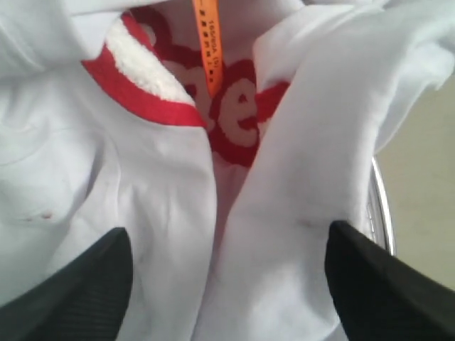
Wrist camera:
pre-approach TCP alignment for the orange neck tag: 0.8 centimeters left and 5.9 centimeters up.
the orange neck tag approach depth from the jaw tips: 7.4 centimeters.
